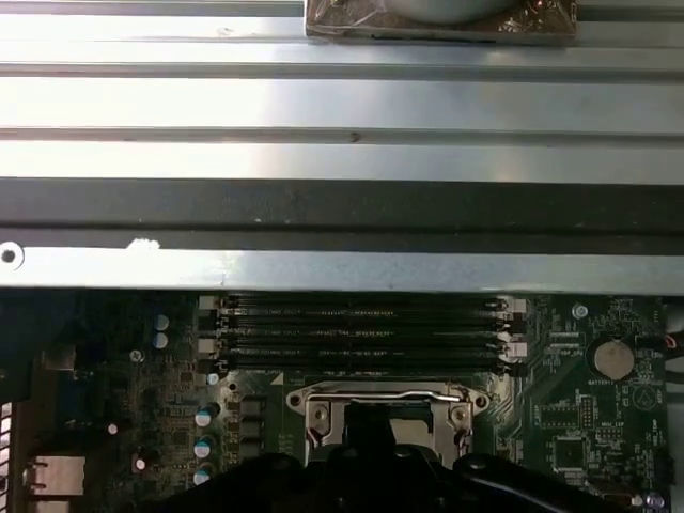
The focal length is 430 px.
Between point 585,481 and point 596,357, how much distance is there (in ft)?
0.208

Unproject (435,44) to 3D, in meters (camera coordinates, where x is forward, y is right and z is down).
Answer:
(0.253, 0.058, -0.130)

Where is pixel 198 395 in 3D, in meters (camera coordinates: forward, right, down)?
(0.215, -0.072, 0.068)

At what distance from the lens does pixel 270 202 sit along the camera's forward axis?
0.228 feet

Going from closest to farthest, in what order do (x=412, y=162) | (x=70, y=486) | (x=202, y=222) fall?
1. (x=202, y=222)
2. (x=70, y=486)
3. (x=412, y=162)

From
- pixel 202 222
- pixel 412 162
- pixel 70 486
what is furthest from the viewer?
pixel 412 162

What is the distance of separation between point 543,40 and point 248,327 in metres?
0.237

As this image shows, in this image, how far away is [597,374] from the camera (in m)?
0.214

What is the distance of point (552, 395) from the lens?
215 millimetres

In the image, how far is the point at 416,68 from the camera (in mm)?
253

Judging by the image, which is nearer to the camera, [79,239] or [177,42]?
[79,239]

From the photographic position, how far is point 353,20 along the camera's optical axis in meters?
0.245

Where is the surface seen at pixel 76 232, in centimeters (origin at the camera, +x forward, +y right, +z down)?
(7.1, -4.5, -0.5)

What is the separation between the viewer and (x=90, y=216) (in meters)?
0.070

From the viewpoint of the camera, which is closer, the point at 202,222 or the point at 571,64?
the point at 202,222

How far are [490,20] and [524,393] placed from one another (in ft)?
0.691

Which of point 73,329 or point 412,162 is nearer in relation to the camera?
point 73,329

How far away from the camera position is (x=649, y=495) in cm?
21.1

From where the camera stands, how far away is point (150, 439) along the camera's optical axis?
0.698ft

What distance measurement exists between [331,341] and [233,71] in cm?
16.9

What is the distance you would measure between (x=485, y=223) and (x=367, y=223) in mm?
20

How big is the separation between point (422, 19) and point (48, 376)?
27.3 cm

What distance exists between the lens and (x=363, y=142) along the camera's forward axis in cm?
25.1
